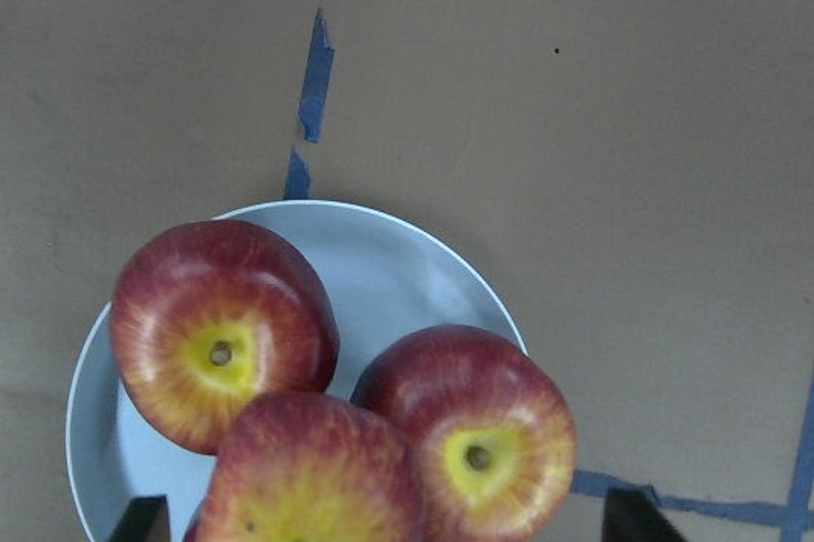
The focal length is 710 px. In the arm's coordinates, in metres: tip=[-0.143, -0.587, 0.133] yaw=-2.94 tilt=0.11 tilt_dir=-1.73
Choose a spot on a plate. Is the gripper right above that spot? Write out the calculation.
Plate: pixel (396, 280)
Going straight down, the gripper lands at: (380, 503)
Error right in the picture: about 0.019 m
Error up in the picture: about 0.049 m
Picture right, in the arm's axes = (cos(yaw), sin(yaw)) = (cos(-2.94), sin(-2.94)) = (-0.980, -0.200)
Picture up, in the arm's axes = (-sin(yaw), cos(yaw)) = (0.200, -0.980)
Move = error right * picture right + error up * picture up = 0.019 * (-0.980, -0.200) + 0.049 * (0.200, -0.980) = (-0.009, -0.052) m
New position = tip + move = (-0.143, -0.587) + (-0.009, -0.052) = (-0.152, -0.639) m
Length of the move = sqrt((-0.009)^2 + (-0.052)^2) = 0.053 m
Lined up (within 0.02 m)? 0.053 >= 0.02, so no
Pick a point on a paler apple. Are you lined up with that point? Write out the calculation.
Paler apple: pixel (304, 532)
Going straight down, the gripper lands at: (380, 503)
Error right in the picture: about -0.018 m
Error up in the picture: about -0.005 m
Picture right, in the arm's axes = (cos(yaw), sin(yaw)) = (cos(-2.94), sin(-2.94)) = (-0.980, -0.200)
Picture up, in the arm's axes = (-sin(yaw), cos(yaw)) = (0.200, -0.980)
Move = error right * picture right + error up * picture up = -0.018 * (-0.980, -0.200) + (-0.005) * (0.200, -0.980) = (0.017, 0.009) m
New position = tip + move = (-0.143, -0.587) + (0.017, 0.009) = (-0.126, -0.578) m
Length of the move = sqrt(0.017^2 + 0.009^2) = 0.019 m
Lined up (within 0.02 m)? 0.019 < 0.02, so yes
